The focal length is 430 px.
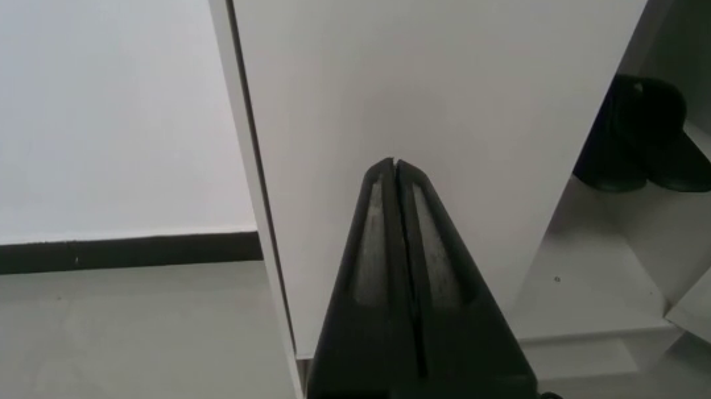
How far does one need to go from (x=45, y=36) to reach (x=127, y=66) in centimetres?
10.0

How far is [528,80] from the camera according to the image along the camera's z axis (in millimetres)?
312

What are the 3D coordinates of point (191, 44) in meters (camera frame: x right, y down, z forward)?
(-0.221, -0.210, 0.574)

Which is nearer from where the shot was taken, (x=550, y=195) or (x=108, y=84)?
(x=550, y=195)

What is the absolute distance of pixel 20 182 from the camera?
2.307 feet

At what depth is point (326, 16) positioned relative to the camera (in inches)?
10.43

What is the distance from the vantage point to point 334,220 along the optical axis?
388 mm

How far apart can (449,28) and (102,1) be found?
477mm

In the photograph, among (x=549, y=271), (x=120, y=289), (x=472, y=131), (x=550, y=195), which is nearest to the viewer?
(x=472, y=131)

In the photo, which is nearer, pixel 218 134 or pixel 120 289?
pixel 218 134

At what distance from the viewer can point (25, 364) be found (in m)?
0.713

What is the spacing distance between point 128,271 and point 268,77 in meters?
0.706

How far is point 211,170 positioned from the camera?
2.352ft

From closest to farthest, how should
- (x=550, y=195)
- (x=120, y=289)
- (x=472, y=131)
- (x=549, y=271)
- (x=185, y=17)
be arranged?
(x=472, y=131) < (x=550, y=195) < (x=185, y=17) < (x=549, y=271) < (x=120, y=289)

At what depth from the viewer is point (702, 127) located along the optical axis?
552 mm

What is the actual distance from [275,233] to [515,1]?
0.871 feet

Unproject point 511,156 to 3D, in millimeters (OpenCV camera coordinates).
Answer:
(131, -37, 361)

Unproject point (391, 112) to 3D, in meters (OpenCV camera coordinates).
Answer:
(0.026, -0.065, 0.318)

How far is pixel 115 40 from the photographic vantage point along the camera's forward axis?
1.850ft

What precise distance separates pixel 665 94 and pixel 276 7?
0.514 meters

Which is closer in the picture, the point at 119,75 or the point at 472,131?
the point at 472,131

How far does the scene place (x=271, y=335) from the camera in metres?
0.749

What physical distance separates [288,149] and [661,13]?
60.8 centimetres
